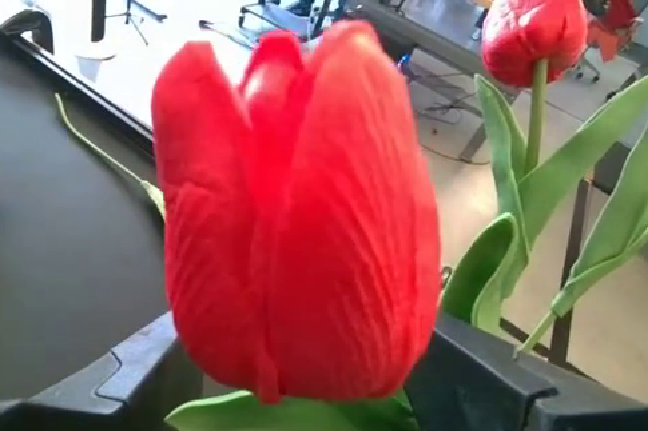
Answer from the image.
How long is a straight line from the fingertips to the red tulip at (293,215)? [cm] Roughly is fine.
5 centimeters.
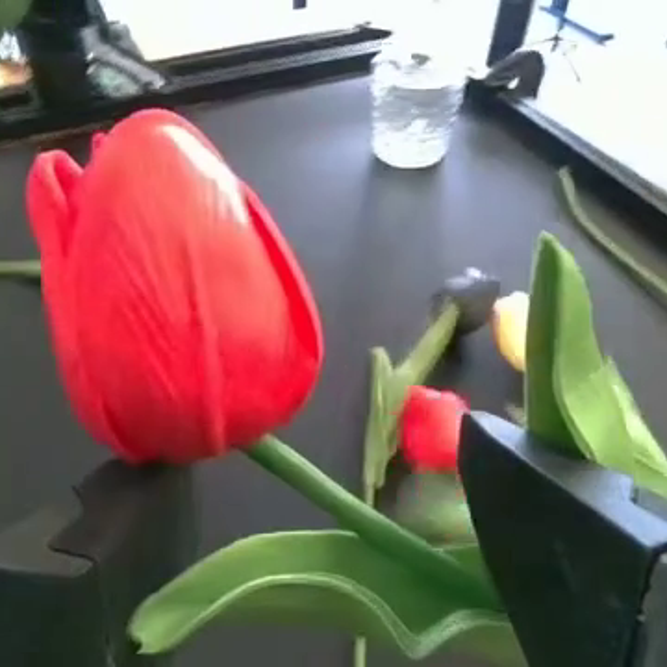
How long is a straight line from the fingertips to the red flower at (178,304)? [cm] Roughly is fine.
4 centimeters.
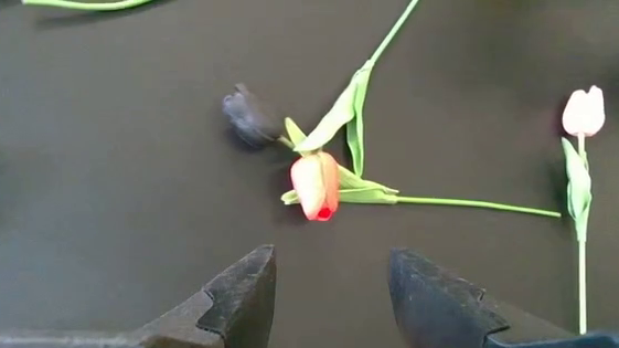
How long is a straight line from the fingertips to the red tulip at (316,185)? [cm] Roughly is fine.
14 centimeters.
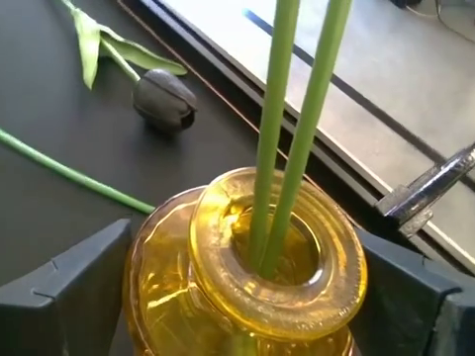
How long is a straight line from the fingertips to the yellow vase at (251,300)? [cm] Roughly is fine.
4 centimeters.
